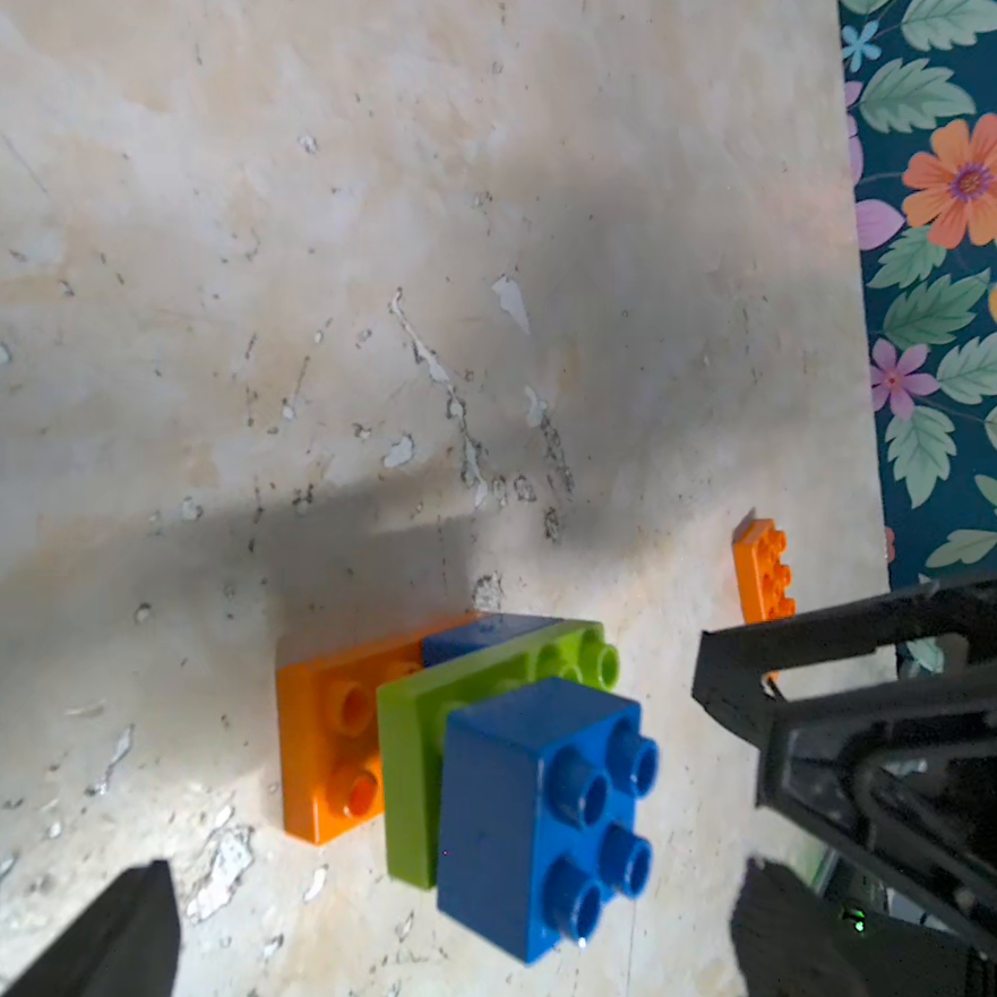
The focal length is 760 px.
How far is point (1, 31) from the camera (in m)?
0.119
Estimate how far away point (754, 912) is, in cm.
9.3
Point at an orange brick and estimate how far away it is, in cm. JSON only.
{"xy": [328, 690], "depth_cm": 15.0}
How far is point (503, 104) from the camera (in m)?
0.224
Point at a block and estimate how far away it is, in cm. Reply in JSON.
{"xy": [547, 753], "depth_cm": 11.7}
